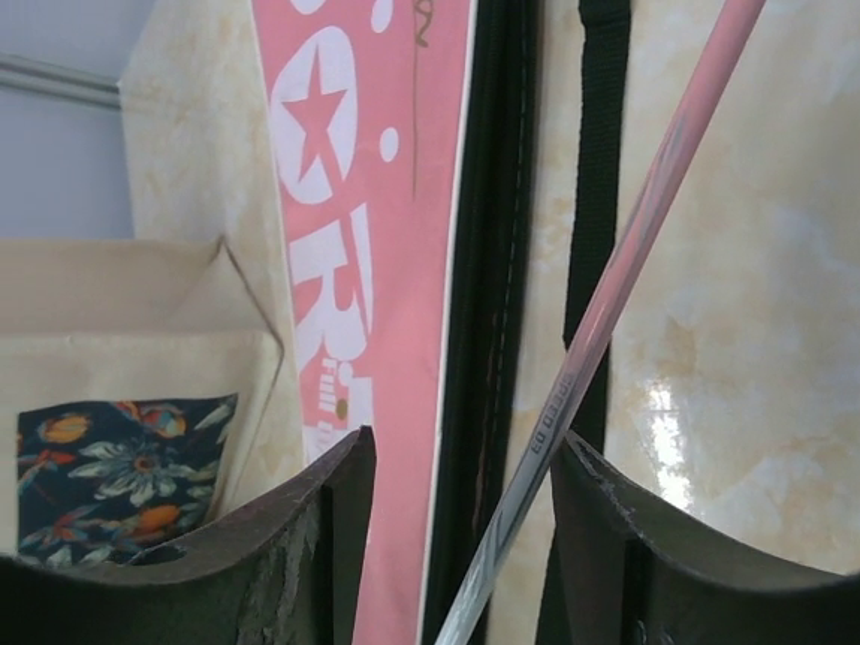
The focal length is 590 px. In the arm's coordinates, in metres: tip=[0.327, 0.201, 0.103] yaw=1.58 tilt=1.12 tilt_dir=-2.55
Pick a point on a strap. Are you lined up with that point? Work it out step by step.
Strap: at (606, 33)
Going straight down, the gripper lands at: (652, 418)
Gap right in the picture ~ -0.014 m
Gap up in the picture ~ 0.137 m
Picture right, in the arm's axes = (cos(yaw), sin(yaw)) = (cos(1.58), sin(1.58)) = (-0.009, 1.000)
Picture up, in the arm's axes = (-sin(yaw), cos(yaw)) = (-1.000, -0.009)
Move = gap right * picture right + gap up * picture up = -0.014 * (-0.009, 1.000) + 0.137 * (-1.000, -0.009) = (-0.137, -0.015) m
New position = tip + move = (0.327, 0.201) + (-0.137, -0.015) = (0.190, 0.186) m
Length of the move = sqrt((-0.137)**2 + (-0.015)**2) = 0.138 m
Lined up (within 0.02 m)? 0.138 >= 0.02, so no
